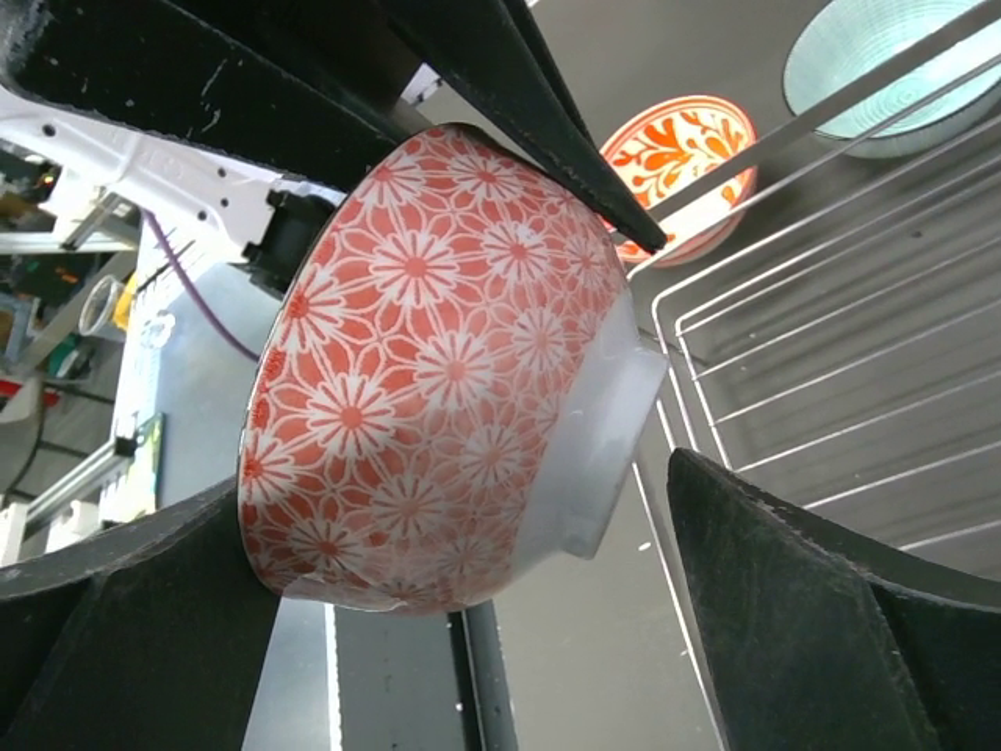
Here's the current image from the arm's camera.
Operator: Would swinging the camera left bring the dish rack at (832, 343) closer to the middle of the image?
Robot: no
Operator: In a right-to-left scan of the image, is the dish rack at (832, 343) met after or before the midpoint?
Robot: before
